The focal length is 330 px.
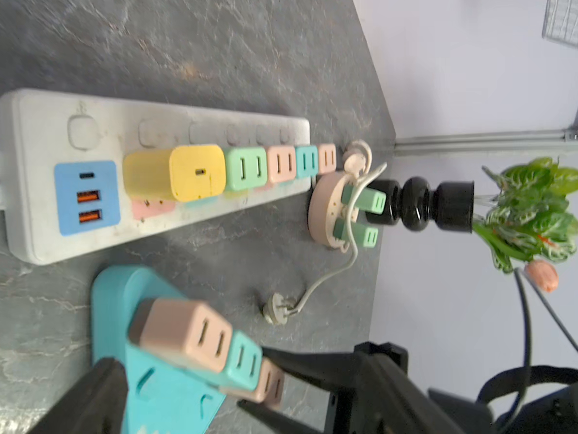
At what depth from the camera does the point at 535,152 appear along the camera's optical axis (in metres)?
0.854

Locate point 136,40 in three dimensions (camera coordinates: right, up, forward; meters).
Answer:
(-0.105, 0.113, 0.201)

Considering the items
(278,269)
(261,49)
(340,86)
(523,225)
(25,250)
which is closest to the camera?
(25,250)

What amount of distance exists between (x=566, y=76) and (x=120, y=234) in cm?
84.2

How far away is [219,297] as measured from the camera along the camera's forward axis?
305 mm

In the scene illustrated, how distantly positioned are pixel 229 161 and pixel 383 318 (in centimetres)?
74.9

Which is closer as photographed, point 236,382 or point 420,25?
point 236,382

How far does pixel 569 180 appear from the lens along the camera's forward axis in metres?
0.510

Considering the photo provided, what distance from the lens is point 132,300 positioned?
0.176m

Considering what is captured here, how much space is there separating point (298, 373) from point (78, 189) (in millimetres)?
189

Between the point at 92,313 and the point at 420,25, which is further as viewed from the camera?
the point at 420,25

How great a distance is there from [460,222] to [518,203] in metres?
0.093

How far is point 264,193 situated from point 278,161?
79mm

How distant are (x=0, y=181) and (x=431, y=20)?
69.0cm

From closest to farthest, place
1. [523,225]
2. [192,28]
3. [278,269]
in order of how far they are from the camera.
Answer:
[192,28] → [278,269] → [523,225]

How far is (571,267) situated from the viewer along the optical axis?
2.505 ft

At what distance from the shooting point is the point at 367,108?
67.1cm

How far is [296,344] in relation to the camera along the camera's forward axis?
45.9 centimetres

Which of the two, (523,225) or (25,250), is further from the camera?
(523,225)

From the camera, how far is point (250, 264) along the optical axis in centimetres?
34.5

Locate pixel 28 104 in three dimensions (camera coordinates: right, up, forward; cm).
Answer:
(-11.8, 4.8, 12.8)

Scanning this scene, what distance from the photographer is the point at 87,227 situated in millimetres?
158

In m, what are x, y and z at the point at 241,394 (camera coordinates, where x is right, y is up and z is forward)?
(-0.034, -0.110, 0.225)
